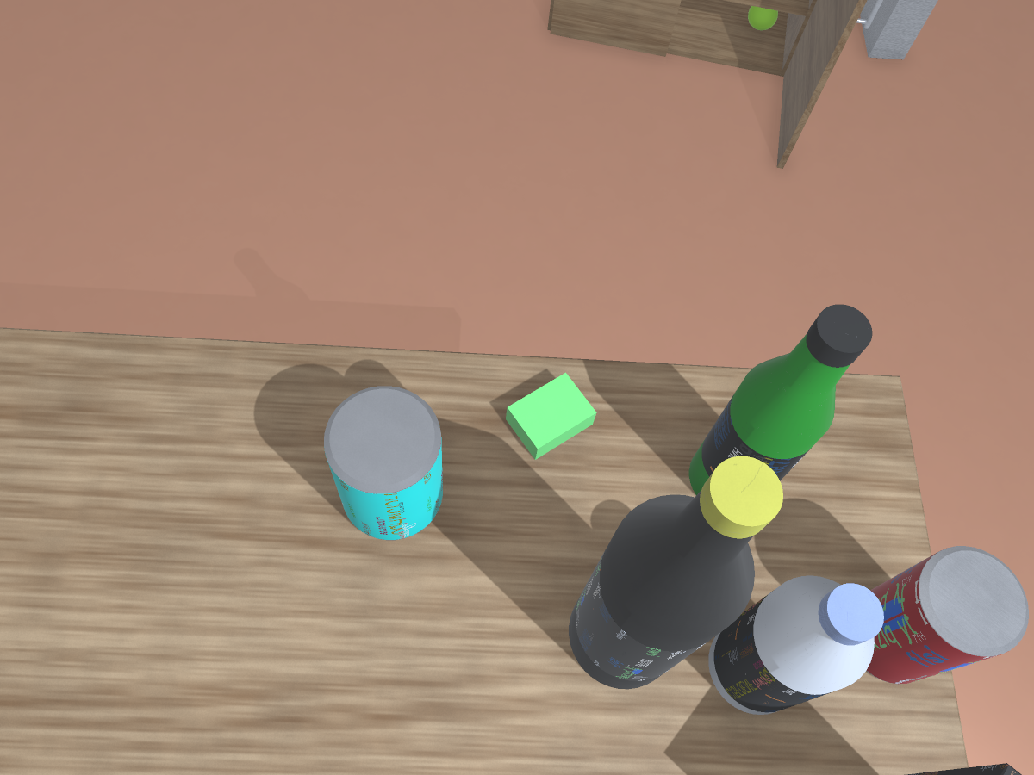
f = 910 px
Measure the straight-line distance from the can at (386, 461) to the block at (550, 415). Tell me briefly.
The real-world distance between the can at (386, 461) and the block at (550, 415) is approximately 16.0 cm.
Measure the straight-line distance from point (674, 604) to the bottle at (796, 645). Tell me briefly.
The real-world distance between point (674, 604) and the bottle at (796, 645) is approximately 10.7 cm.
Measure the straight-line distance from point (872, 615) to point (208, 41). Tell me briefly.
The real-world distance between point (872, 615) and point (208, 41) is approximately 207.9 cm.
Measure the straight-line distance from point (670, 189) to point (971, 623). Tell me briefly.
The real-world distance between point (670, 189) and point (971, 623) is approximately 158.2 cm.
Measure the straight-line distance from point (743, 683) to point (765, 473). Tell me briefly.
The real-world distance between point (743, 683) and point (765, 473) is approximately 25.8 cm.
So how far away from us is point (872, 615) in this picture? Tell me briefly.
Seen from the camera, point (872, 615) lies at a depth of 47.5 cm.
